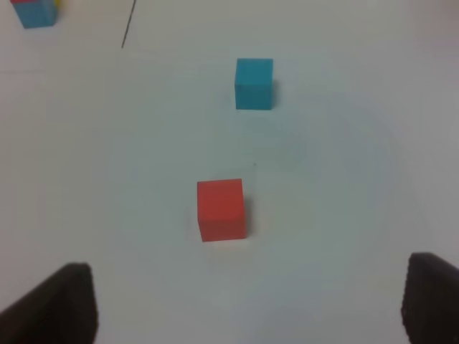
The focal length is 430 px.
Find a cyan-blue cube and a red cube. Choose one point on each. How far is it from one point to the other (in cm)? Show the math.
Cyan-blue cube: at (254, 84), depth ~ 45.7 cm
Red cube: at (221, 209), depth ~ 36.5 cm
Gap across the image ~ 13.0 cm
Depth gap = 45.7 - 36.5 = 9.2 cm
Distance = sqrt(gap across the image**2 + depth gap**2) = sqrt(13.0**2 + 9.2**2) = 15.9 cm
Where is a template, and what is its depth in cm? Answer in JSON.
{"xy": [35, 13], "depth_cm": 58.8}
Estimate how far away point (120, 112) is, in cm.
50.1
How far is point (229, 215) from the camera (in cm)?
36.1
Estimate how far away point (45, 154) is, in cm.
46.9
